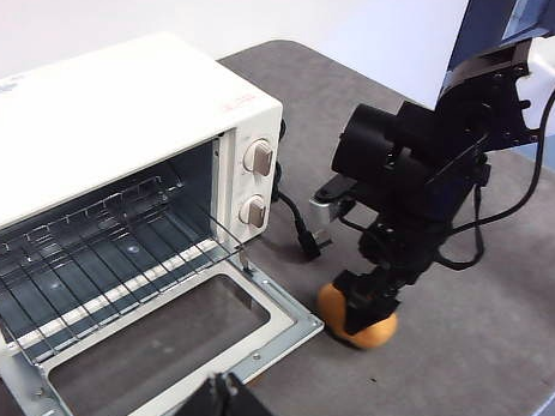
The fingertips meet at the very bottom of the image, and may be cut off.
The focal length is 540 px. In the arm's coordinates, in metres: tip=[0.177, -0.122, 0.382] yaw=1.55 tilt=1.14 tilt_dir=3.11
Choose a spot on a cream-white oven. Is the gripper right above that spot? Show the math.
Cream-white oven: pixel (71, 124)
Where the gripper would land: below the image
Gap right in the image ≈ -0.138 m
Gap up in the image ≈ 0.400 m
Image right, in the arm's axes = (cos(yaw), sin(yaw)) = (cos(1.55), sin(1.55)) = (0.021, 1.000)
Image up, in the arm's axes = (-sin(yaw), cos(yaw)) = (-1.000, 0.021)
Move = gap right × image right + gap up × image up = -0.138 × (0.021, 1.000) + 0.400 × (-1.000, 0.021) = (-0.403, -0.130) m
Target = tip + move = (0.177, -0.122) + (-0.403, -0.130) = (-0.226, -0.252) m
Length of the move = √((-0.403)² + (-0.130)²) = 0.423 m
Lined up (within 0.02 m)? 0.423 ≥ 0.02, so no
